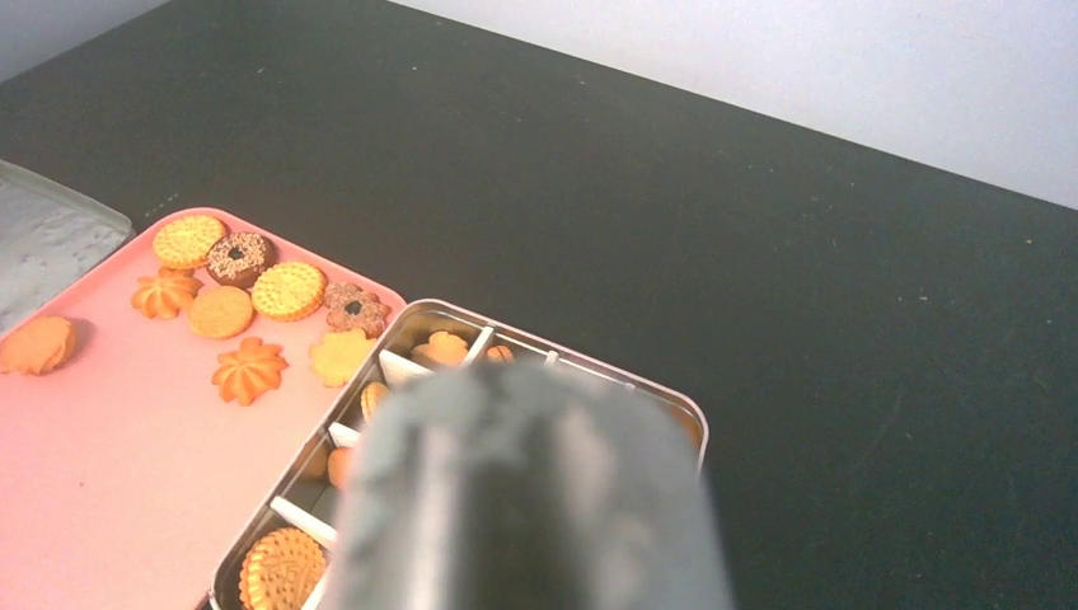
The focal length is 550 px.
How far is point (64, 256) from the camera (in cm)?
39.3
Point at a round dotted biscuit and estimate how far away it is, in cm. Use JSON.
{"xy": [184, 240], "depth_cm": 39.3}
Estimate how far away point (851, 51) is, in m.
0.498
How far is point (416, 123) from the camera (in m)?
0.513
